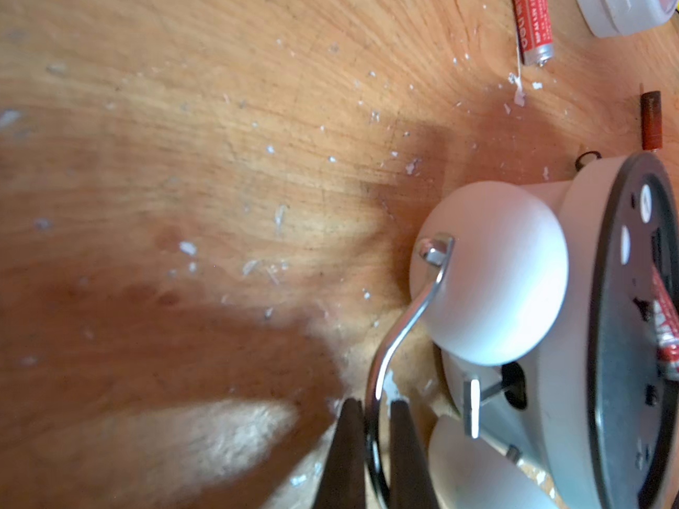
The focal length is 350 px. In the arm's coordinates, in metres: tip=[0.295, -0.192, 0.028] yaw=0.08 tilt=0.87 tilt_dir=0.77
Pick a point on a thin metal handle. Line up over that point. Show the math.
Thin metal handle: pixel (434, 248)
Spot straight below the gripper: (357, 401)
Error right in the picture ≈ 0.006 m
Error up in the picture ≈ 0.043 m
Picture right, in the arm's axes = (cos(yaw), sin(yaw)) = (cos(0.08), sin(0.08)) = (0.997, 0.080)
Picture up, in the arm's axes = (-sin(yaw), cos(yaw)) = (-0.080, 0.997)
Move = error right × picture right + error up × picture up = 0.006 × (0.997, 0.080) + 0.043 × (-0.080, 0.997) = (0.003, 0.043) m
Goal = tip + move = (0.295, -0.192) + (0.003, 0.043) = (0.298, -0.149) m
Distance to move = √(0.003² + 0.043²) = 0.043 m
Lined up to begin with (within 0.02 m)? 0.043 ≥ 0.02, so no
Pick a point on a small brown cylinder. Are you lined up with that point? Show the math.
Small brown cylinder: pixel (651, 97)
Spot straight below the gripper: (357, 401)
Error right in the picture ≈ 0.315 m
Error up in the picture ≈ 0.159 m
Picture right, in the arm's axes = (cos(yaw), sin(yaw)) = (cos(0.08), sin(0.08)) = (0.997, 0.080)
Picture up, in the arm's axes = (-sin(yaw), cos(yaw)) = (-0.080, 0.997)
Move = error right × picture right + error up × picture up = 0.315 × (0.997, 0.080) + 0.159 × (-0.080, 0.997) = (0.301, 0.184) m
Goal = tip + move = (0.295, -0.192) + (0.301, 0.184) = (0.596, -0.008) m
Distance to move = √(0.301² + 0.184²) = 0.353 m
Lined up (within 0.02 m)? 0.353 ≥ 0.02, so no
